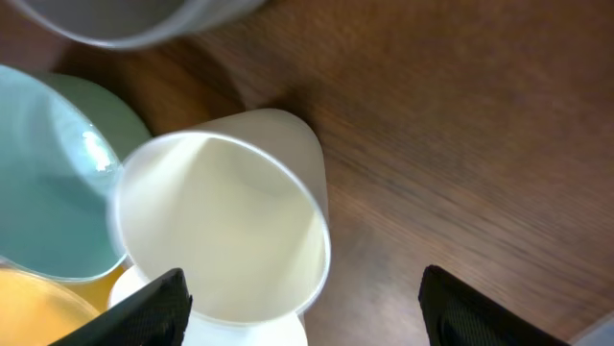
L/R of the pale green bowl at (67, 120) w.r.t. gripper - left
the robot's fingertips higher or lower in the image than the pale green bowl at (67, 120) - lower
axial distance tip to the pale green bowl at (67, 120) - 4.4 inches
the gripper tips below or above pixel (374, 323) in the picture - above
